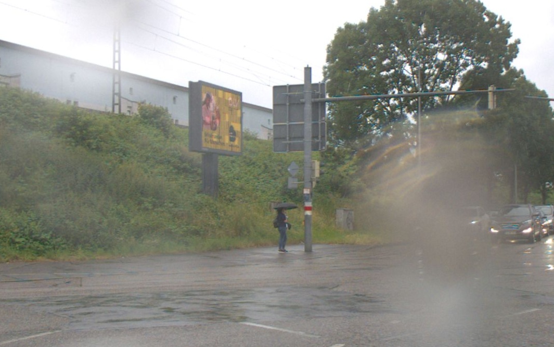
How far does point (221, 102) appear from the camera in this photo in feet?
120

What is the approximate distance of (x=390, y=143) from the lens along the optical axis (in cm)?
4549

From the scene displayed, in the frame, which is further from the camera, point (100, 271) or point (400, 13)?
point (400, 13)

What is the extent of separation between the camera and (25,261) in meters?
25.3

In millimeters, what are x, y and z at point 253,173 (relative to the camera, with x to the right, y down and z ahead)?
(-1308, 0, 45762)

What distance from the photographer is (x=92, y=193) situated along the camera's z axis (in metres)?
29.7

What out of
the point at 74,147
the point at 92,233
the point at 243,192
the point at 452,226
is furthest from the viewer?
the point at 243,192

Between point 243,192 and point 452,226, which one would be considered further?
point 243,192

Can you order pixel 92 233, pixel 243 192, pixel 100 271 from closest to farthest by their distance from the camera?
pixel 100 271 < pixel 92 233 < pixel 243 192

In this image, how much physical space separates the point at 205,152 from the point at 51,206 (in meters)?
9.51

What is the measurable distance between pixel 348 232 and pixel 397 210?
1133 cm

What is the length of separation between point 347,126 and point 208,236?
17.7 meters

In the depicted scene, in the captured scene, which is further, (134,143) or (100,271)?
(134,143)

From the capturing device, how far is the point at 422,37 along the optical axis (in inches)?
1809

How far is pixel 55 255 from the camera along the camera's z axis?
26.0m

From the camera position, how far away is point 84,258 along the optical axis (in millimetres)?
26307

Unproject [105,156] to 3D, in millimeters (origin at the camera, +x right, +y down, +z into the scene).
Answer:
(-6766, -657, 33479)

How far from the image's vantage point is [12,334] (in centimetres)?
965

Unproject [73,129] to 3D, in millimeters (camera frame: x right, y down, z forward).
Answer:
(-8013, -1646, 33348)

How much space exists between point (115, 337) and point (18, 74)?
228 ft

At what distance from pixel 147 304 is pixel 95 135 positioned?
23.7 metres

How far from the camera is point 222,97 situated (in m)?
36.9

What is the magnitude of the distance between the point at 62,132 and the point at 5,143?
3.93 m
